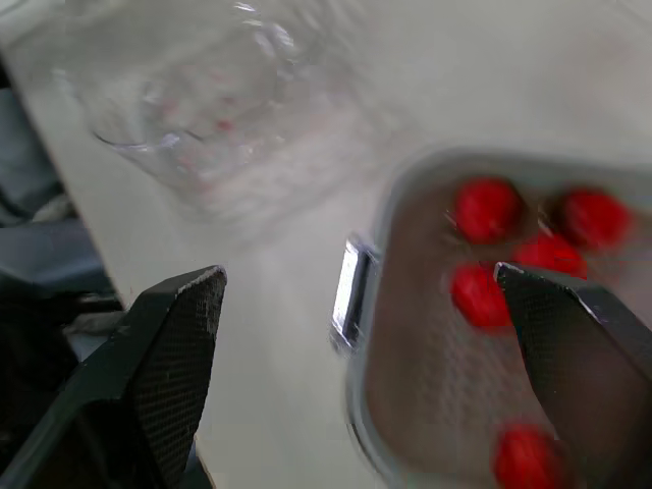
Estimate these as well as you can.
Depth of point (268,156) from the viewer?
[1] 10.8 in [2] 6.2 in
[1] 10.8 in
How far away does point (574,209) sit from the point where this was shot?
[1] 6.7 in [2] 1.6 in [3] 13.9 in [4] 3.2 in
[1] 6.7 in
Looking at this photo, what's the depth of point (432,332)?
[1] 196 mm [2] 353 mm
[1] 196 mm
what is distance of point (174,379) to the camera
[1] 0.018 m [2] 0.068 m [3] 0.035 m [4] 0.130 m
[2] 0.068 m
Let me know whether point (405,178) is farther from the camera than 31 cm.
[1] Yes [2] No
[2] No
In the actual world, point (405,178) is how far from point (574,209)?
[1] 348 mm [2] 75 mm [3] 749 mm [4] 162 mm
[2] 75 mm
